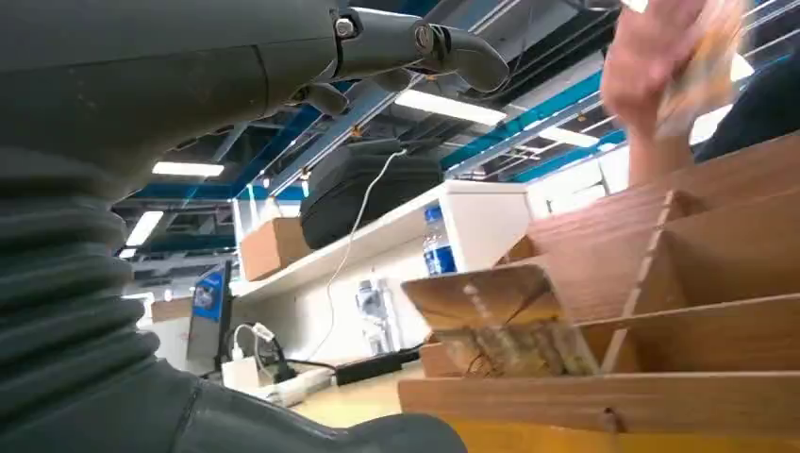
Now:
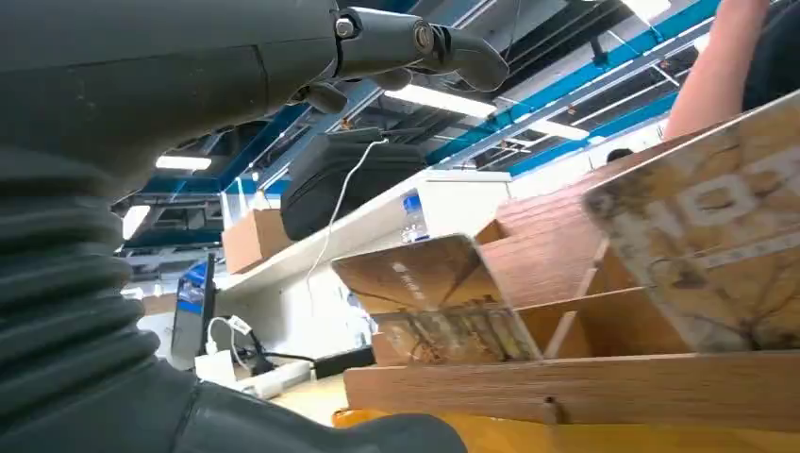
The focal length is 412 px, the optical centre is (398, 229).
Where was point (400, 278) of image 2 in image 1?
[469, 299]
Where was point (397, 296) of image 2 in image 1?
[463, 315]
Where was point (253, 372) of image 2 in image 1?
[276, 378]
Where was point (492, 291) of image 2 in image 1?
[558, 312]
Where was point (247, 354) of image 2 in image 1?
[269, 361]
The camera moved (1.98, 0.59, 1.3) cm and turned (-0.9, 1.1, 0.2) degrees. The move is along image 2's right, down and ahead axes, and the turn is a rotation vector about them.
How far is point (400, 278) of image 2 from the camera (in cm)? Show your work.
Same point in image 1: (469, 299)
Lens distortion: small
Corrected for the turn = (469, 299) rotated by (0.9, -1.1, -0.2) degrees = (461, 292)
Shift in x = 461 − 400 = 61 px
Pixels from centre = 461 − 398 = 63 px
Depth = (focal length × move right − pixels from centre × move ahead) ÷ shift = (412 × 1.98 − 63 × 1.3) ÷ 61 = (815.76 − 81.9) ÷ 61 = 733.86 ÷ 61 = 12.0 cm
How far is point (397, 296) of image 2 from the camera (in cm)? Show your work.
Same point in image 1: (463, 315)
Lens distortion: small
Corrected for the turn = (463, 315) rotated by (0.9, -1.1, -0.2) degrees = (455, 308)
Shift in x = 455 − 397 = 58 px
Pixels from centre = 455 − 398 = 57 px
Depth = (focal length × move right − pixels from centre × move ahead) ÷ shift = (412 × 1.98 − 57 × 1.3) ÷ 58 = (815.76 − 74.1) ÷ 58 = 741.66 ÷ 58 = 12.8 cm
